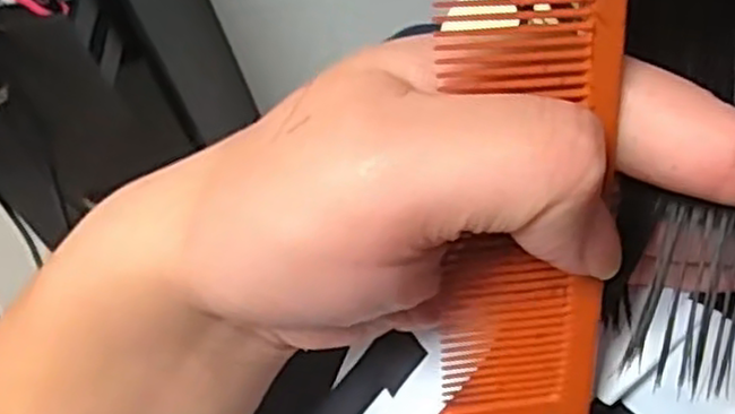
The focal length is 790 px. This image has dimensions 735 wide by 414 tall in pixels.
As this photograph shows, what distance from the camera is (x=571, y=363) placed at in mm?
164

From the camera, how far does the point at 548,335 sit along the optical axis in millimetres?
162

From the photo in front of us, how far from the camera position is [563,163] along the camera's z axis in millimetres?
118

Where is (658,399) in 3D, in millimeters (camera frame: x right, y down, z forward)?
(70, 46, 179)

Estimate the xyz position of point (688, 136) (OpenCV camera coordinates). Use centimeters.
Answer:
(5.8, -1.3, 13.4)

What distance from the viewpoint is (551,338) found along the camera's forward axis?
16.2 cm

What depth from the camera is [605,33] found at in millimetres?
130

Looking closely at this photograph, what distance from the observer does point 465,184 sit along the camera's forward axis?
121 mm

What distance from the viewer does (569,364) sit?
16.4cm

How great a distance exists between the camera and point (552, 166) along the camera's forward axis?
118mm

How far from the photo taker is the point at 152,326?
177 millimetres

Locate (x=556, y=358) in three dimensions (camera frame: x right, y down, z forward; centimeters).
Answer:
(4.1, 3.2, 16.4)
